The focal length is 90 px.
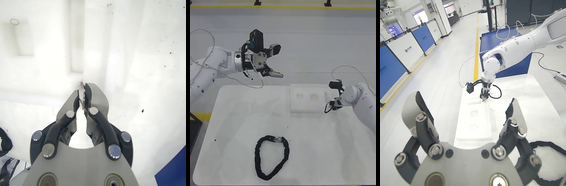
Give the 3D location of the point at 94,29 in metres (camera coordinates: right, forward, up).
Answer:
(0.003, 0.130, 0.097)

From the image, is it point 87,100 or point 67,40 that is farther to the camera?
point 67,40

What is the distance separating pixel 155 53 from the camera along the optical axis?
0.449ft

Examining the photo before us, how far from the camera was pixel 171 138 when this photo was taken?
0.710 ft

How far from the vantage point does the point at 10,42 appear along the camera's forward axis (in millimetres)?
138

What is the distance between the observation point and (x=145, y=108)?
184mm

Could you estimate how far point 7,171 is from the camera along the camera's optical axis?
508mm

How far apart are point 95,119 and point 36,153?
0.05 metres

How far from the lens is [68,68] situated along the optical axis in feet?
0.52

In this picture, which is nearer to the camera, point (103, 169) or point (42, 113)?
point (103, 169)

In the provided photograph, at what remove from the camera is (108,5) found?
0.375 ft

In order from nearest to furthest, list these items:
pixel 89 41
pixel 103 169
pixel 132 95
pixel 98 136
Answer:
pixel 103 169, pixel 98 136, pixel 89 41, pixel 132 95

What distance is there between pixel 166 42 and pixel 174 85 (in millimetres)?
77

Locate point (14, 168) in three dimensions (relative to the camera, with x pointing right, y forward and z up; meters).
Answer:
(-0.697, 0.670, -0.680)

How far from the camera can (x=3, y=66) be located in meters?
0.16

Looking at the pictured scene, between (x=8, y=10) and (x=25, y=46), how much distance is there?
0.214 feet

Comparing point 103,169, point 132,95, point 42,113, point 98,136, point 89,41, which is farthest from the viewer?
point 42,113

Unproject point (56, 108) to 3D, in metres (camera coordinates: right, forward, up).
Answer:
(-0.087, 0.201, -0.036)

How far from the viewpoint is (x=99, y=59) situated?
150 mm

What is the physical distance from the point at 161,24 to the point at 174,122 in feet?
0.64

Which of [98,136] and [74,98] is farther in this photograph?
[74,98]

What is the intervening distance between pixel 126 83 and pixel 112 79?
2.6 centimetres

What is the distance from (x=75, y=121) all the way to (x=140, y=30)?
0.15 m
